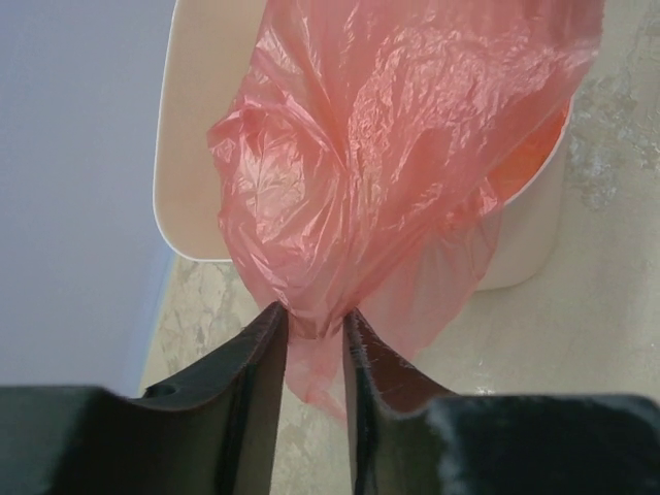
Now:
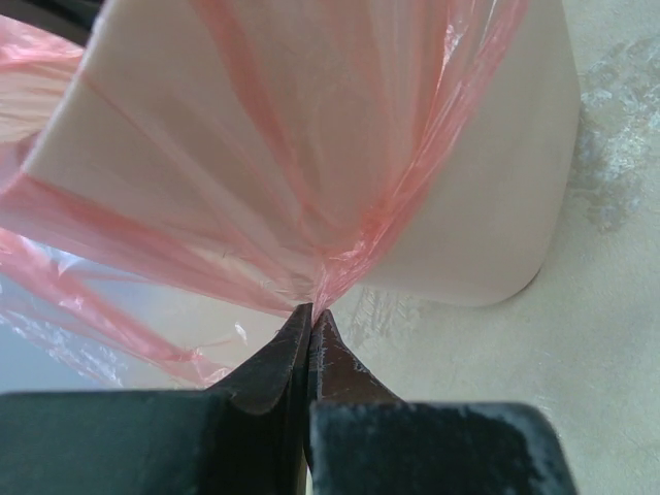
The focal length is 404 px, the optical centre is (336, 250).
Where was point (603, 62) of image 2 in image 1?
[583, 92]
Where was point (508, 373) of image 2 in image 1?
[535, 316]
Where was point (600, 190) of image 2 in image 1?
[589, 182]
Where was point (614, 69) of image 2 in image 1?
[590, 97]
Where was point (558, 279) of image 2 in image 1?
[565, 246]
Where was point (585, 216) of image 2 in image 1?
[580, 201]
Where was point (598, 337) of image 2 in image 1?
[597, 283]
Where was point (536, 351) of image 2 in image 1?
[554, 298]
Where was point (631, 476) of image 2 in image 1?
[626, 370]
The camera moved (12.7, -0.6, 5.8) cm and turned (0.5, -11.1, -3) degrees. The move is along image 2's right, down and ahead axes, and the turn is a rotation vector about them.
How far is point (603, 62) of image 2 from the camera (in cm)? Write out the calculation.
In image 1: (583, 92)
Lens distortion: small
Without the rotation = (583, 92) rotated by (-0.5, 11.1, 3) degrees = (715, 89)
Shift in x = 715 - 603 = 112 px
Pixels from centre = 715 - 336 = 379 px
Depth = (focal length · move right - pixels from centre · move ahead) / shift = (404 · 12.7 - 379 · 5.8) / 112 = (5130.8 - 2198.2) / 112 = 2932.6 / 112 = 26.2 cm
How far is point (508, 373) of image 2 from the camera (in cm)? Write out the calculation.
In image 1: (535, 316)
Lens distortion: small
Without the rotation = (535, 316) rotated by (-0.5, 11.1, 3) degrees = (640, 342)
Shift in x = 640 - 508 = 132 px
Pixels from centre = 640 - 336 = 304 px
Depth = (focal length · move right - pixels from centre · move ahead) / shift = (404 · 12.7 - 304 · 5.8) / 132 = (5130.8 - 1763.2) / 132 = 3367.6 / 132 = 25.5 cm
